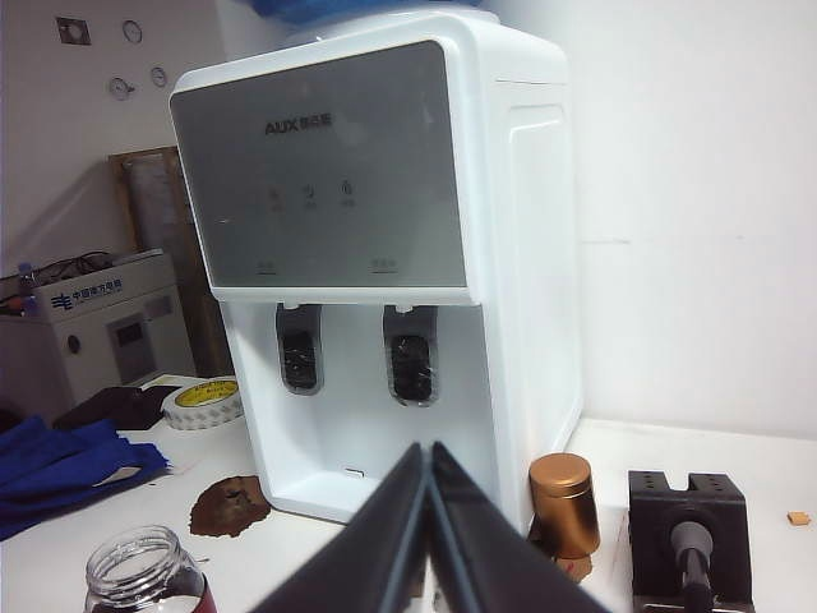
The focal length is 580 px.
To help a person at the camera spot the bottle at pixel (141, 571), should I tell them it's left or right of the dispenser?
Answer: left
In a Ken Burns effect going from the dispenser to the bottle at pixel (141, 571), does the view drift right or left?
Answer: left
